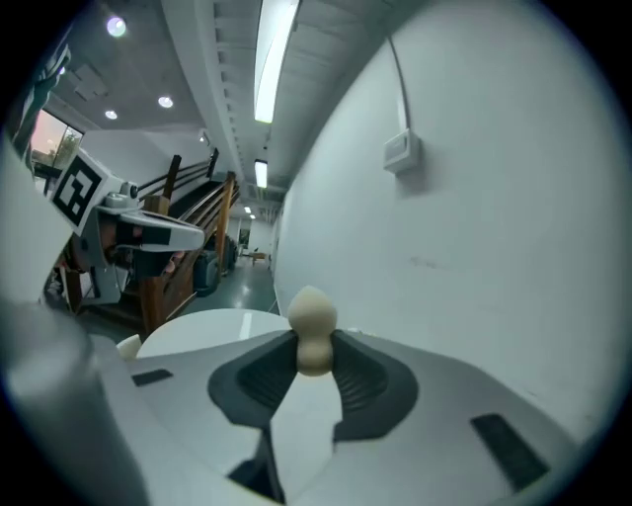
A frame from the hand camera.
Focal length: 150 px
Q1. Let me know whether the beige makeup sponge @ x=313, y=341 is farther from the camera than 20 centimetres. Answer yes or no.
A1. no

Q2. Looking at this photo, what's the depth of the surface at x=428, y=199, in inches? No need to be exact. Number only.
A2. 10

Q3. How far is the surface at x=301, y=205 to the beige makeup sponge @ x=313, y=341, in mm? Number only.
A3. 1533

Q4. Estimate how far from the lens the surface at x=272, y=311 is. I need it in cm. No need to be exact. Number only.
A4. 215

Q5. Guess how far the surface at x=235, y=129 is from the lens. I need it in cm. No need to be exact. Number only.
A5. 163

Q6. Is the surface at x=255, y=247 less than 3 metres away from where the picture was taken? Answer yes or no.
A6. no

